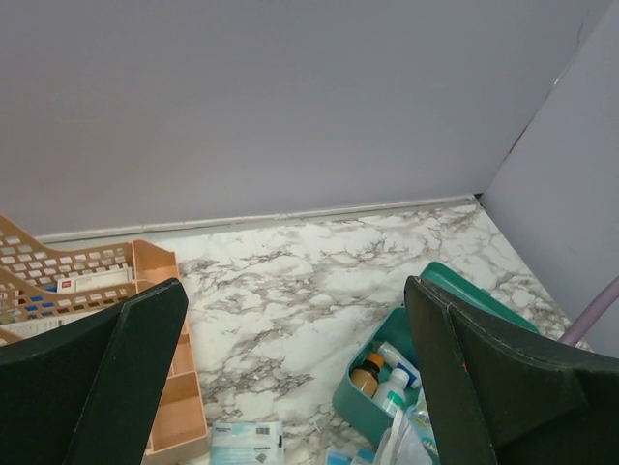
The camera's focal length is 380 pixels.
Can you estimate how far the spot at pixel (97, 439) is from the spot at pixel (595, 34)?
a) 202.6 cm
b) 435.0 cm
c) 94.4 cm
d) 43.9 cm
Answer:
c
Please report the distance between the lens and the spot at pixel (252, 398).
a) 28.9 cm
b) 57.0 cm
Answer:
b
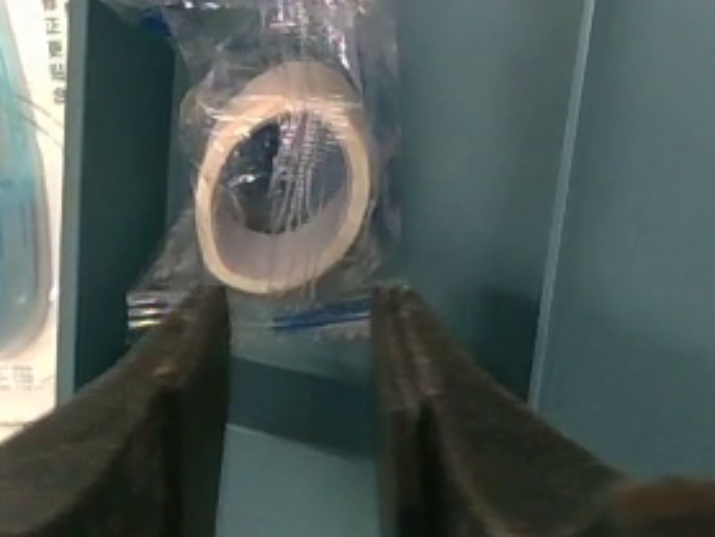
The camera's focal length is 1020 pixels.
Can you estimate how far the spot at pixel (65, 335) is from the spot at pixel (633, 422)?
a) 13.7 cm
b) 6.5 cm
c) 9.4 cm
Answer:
c
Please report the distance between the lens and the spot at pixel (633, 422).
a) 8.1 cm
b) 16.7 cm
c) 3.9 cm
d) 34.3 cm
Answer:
b
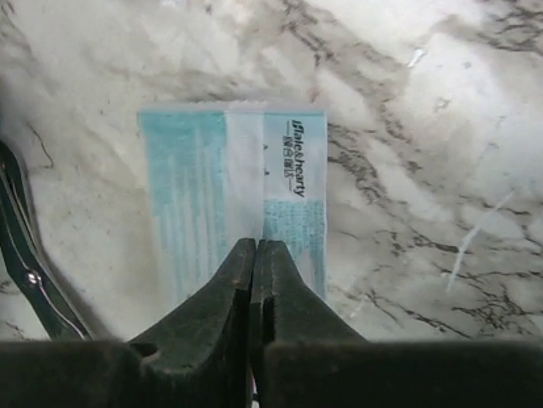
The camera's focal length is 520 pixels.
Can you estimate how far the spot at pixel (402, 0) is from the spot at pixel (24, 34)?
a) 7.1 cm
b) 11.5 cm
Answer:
b
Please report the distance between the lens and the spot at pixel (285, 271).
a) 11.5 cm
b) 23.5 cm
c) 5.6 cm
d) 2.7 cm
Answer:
a
